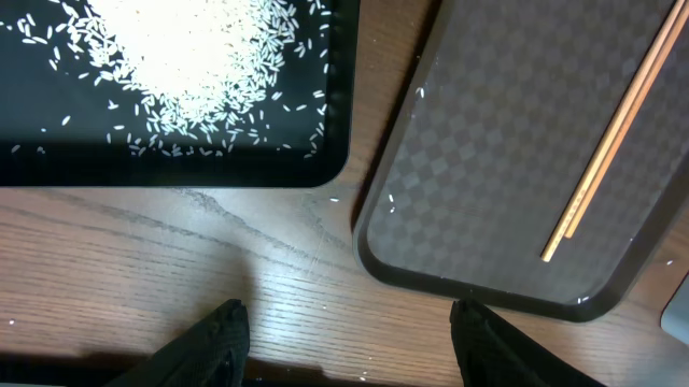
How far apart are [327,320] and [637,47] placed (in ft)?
1.103

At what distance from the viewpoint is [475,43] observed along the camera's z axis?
24.7 cm

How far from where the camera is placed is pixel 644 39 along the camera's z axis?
273mm

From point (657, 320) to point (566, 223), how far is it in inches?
8.30

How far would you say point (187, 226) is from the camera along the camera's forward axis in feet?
0.823

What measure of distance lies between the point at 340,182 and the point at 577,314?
0.932ft

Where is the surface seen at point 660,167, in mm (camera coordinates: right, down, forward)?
(288, -25, 318)

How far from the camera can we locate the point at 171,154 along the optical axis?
23.0 cm

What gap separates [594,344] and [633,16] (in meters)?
0.333

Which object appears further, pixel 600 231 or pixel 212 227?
pixel 600 231

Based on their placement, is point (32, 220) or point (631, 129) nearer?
point (32, 220)

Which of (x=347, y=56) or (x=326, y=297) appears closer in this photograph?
(x=347, y=56)

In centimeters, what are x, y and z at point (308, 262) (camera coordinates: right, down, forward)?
(-3.1, 5.5, 28.1)

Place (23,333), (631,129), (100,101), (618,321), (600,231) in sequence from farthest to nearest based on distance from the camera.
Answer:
(618,321) → (600,231) → (631,129) → (23,333) → (100,101)

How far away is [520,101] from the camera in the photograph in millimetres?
269

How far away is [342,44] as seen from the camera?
0.220m

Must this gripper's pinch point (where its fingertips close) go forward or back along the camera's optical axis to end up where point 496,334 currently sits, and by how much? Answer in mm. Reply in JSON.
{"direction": "back", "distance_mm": 25}

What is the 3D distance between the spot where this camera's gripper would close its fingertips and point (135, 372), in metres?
0.051

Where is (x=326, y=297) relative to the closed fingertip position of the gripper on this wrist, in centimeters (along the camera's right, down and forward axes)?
(-1.6, 5.3, 20.0)

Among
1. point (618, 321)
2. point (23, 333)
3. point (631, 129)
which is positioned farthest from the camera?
point (618, 321)

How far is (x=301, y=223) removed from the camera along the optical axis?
0.880 ft

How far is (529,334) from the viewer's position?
360 millimetres

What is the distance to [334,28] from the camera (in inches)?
8.78

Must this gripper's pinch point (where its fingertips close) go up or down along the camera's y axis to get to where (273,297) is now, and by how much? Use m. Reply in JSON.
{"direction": "down", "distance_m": 0.050}

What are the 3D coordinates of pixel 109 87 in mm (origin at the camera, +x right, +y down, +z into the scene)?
(-145, -65, 210)

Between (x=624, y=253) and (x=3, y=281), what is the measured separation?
1.711 ft

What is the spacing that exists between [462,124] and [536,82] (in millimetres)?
66
